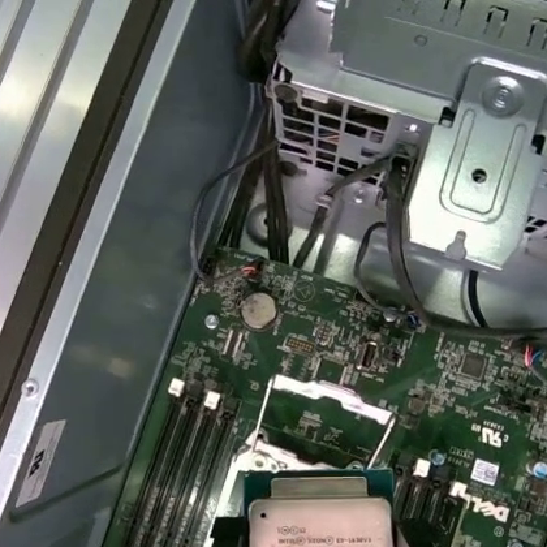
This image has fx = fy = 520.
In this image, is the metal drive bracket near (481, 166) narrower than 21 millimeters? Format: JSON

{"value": false}

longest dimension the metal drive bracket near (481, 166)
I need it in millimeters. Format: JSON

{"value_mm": 85}

